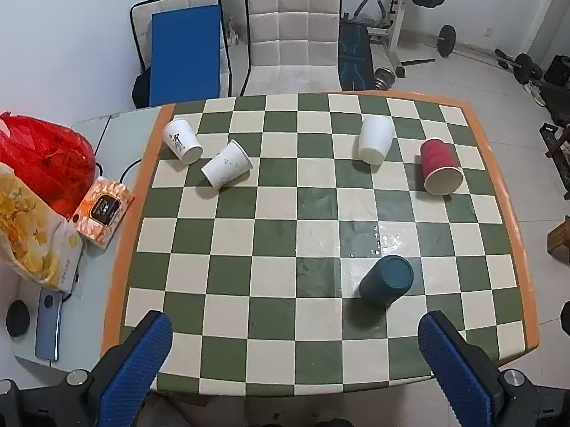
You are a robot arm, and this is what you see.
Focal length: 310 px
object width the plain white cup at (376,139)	75 millimetres
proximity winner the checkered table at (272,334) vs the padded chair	the checkered table
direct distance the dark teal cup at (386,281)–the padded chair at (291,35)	1186 millimetres
